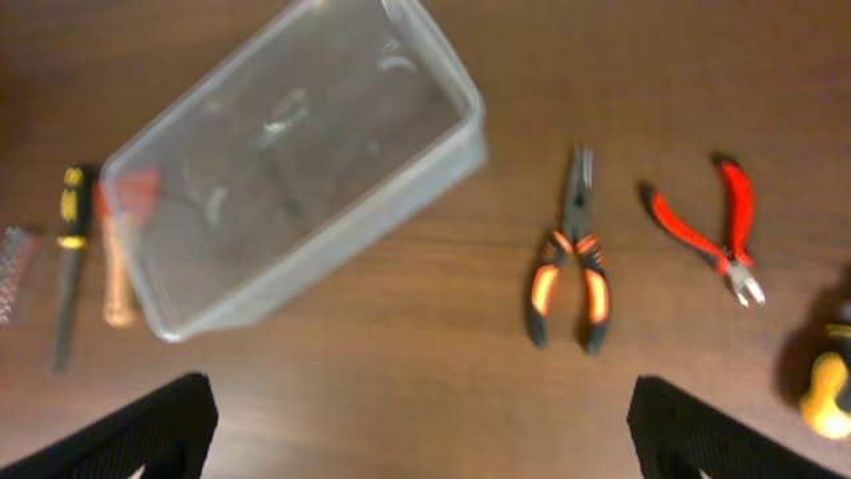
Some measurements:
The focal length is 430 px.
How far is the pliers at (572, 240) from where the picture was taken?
13.9 inches
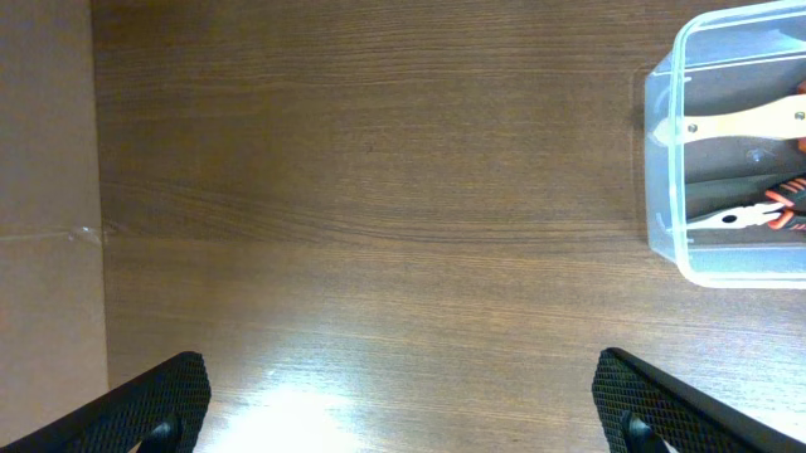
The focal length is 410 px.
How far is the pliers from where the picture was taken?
13.3 inches
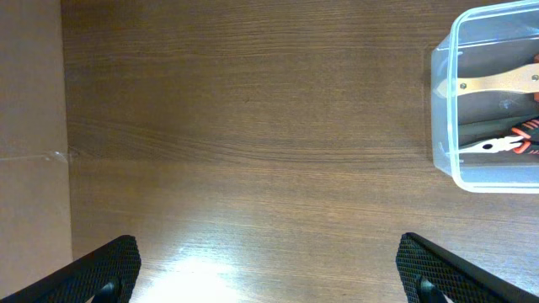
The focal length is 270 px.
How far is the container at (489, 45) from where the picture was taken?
13.8 inches
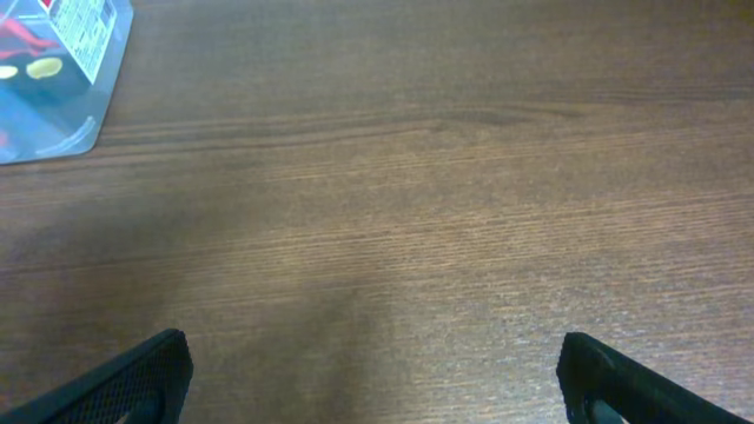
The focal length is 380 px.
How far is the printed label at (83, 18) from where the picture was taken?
9.6 inches
